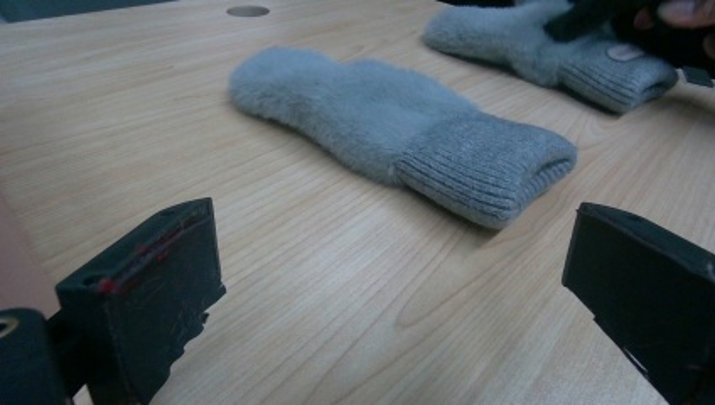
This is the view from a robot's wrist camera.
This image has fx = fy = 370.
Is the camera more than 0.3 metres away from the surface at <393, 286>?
No
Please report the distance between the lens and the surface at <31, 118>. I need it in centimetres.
23.4
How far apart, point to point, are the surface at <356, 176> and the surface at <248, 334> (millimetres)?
106
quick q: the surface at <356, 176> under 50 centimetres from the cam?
Yes
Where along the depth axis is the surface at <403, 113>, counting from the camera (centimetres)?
22.2
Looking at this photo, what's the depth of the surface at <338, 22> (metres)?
0.423
